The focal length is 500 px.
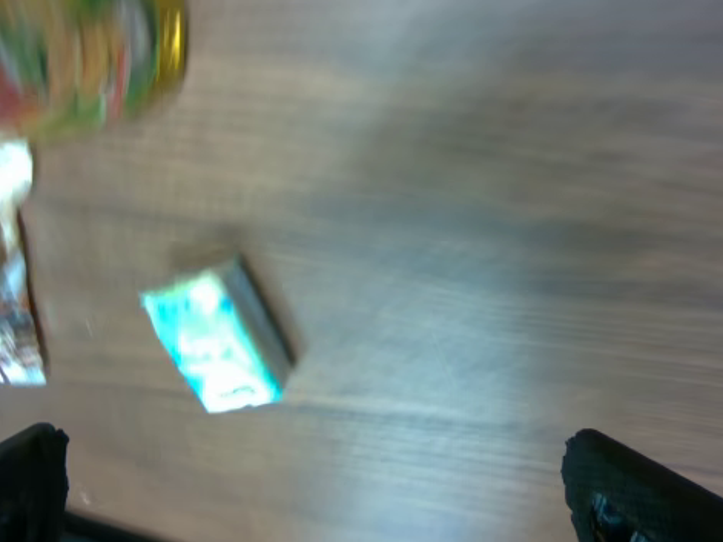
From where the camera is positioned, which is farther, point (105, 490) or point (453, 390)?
point (105, 490)

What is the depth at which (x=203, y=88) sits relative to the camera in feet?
0.69

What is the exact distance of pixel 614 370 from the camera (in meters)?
0.23

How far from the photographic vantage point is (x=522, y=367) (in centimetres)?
23.7

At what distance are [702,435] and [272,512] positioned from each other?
0.835 ft

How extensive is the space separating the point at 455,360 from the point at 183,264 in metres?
0.15

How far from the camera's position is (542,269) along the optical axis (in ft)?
0.70

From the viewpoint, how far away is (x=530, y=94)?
0.18m

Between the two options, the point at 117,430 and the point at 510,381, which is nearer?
the point at 510,381

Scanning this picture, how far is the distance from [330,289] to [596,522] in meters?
0.17

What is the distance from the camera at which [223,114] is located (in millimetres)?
215

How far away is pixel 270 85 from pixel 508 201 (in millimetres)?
108

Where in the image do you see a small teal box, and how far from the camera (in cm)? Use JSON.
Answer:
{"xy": [217, 352], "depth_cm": 24.1}

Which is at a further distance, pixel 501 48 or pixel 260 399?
pixel 260 399

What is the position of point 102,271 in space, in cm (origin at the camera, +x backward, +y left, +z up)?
(-27.5, 14.9, 0.0)

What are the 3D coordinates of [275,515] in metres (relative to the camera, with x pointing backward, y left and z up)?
(-0.338, 0.059, -0.168)

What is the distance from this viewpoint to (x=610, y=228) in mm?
199

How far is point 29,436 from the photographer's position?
0.267 feet
